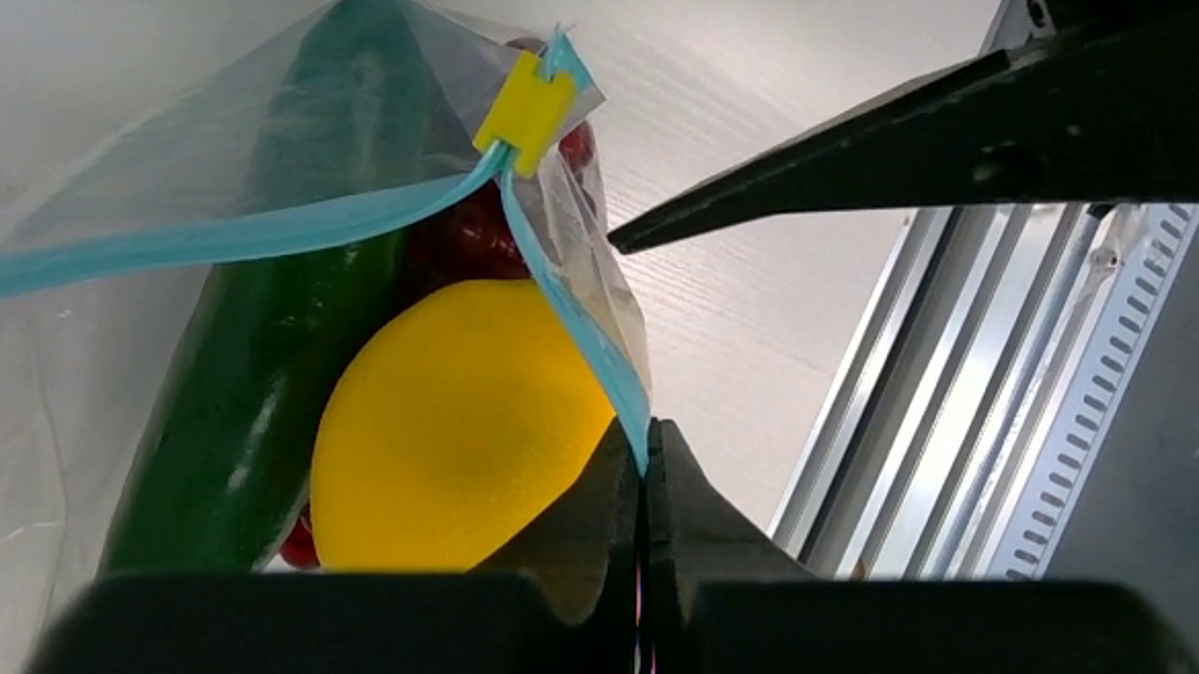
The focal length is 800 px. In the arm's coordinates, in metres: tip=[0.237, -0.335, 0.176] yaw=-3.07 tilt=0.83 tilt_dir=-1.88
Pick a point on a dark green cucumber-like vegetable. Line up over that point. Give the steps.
Dark green cucumber-like vegetable: at (276, 329)
Where the gripper would land: (493, 341)
Error right in the picture ≈ -0.067 m
Error up in the picture ≈ 0.017 m
Picture right, in the arm's axes = (cos(yaw), sin(yaw)) = (cos(-3.07), sin(-3.07)) = (-0.997, -0.072)
Picture up, in the arm's axes = (-sin(yaw), cos(yaw)) = (0.072, -0.997)
Move = error right × picture right + error up × picture up = -0.067 × (-0.997, -0.072) + 0.017 × (0.072, -0.997) = (0.068, -0.012) m
Target = tip + move = (0.237, -0.335) + (0.068, -0.012) = (0.305, -0.347) m
Distance to move = √(0.068² + (-0.012)²) = 0.069 m
Lined up to begin with (within 0.02 m)? 0.069 ≥ 0.02, so no
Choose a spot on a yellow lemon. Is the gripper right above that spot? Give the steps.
Yellow lemon: at (467, 416)
Where the gripper would land: (493, 341)
Error right in the picture ≈ -0.030 m
Error up in the picture ≈ 0.001 m
Picture right, in the arm's axes = (cos(yaw), sin(yaw)) = (cos(-3.07), sin(-3.07)) = (-0.997, -0.072)
Picture up, in the arm's axes = (-sin(yaw), cos(yaw)) = (0.072, -0.997)
Move = error right × picture right + error up × picture up = -0.030 × (-0.997, -0.072) + 0.001 × (0.072, -0.997) = (0.030, 0.001) m
Target = tip + move = (0.237, -0.335) + (0.030, 0.001) = (0.267, -0.334) m
Distance to move = √(0.030² + 0.001²) = 0.030 m
Lined up (within 0.02 m)? 0.030 ≥ 0.02, so no
